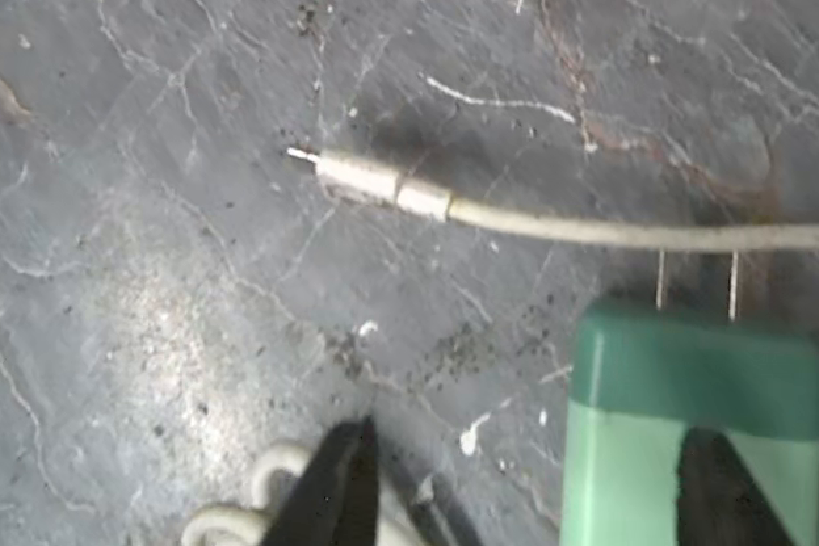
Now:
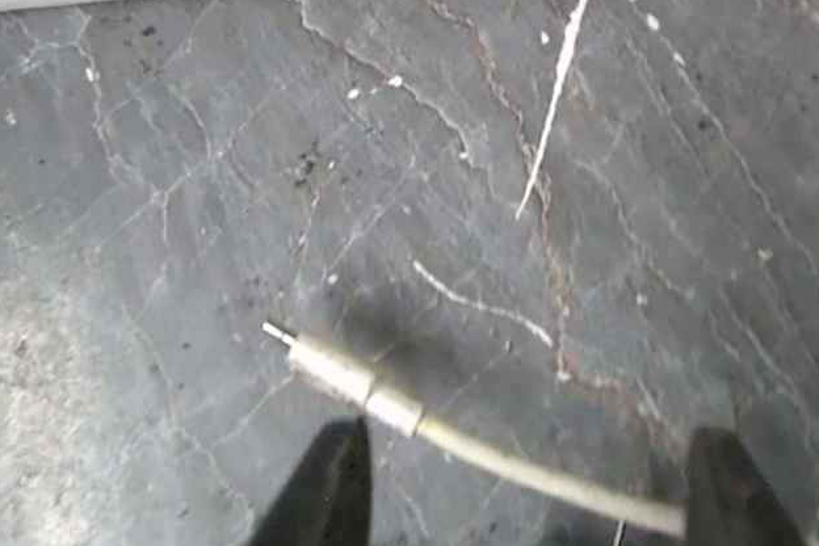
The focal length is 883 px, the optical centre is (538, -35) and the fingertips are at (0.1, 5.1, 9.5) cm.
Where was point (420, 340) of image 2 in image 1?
[447, 147]
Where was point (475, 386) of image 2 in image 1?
[508, 176]
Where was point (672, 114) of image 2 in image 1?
out of view
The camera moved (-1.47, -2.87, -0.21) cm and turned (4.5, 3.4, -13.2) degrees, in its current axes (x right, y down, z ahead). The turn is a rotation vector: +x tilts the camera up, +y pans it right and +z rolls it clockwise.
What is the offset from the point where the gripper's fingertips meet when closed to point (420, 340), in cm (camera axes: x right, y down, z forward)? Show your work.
In image 1: (447, 147)
Lens distortion: small, but non-square pixels can throw off triangulation
Estimated depth ≈ 18.1 cm
Right of the camera ≈ -2.4 cm
Down from the camera ≈ 7.2 cm
Offset = (right, down, depth) − fingertips = (-2.4, 7.2, 18.1) − (0.1, 5.1, 9.5) = (-2.5, 2.1, 8.6) cm
Would the fingertips close on that exact spot? no
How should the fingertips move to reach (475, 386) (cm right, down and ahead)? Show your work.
In image 1: (508, 176)
Lens distortion: small, but non-square pixels can throw off triangulation
Estimated depth ≈ 17.9 cm
Right of the camera ≈ -1.3 cm
Down from the camera ≈ 8.0 cm
Offset = (right, down, depth) − fingertips = (-1.3, 8.0, 17.9) − (0.1, 5.1, 9.5) = (-1.4, 2.9, 8.4) cm
Would the fingertips close on that exact spot? no
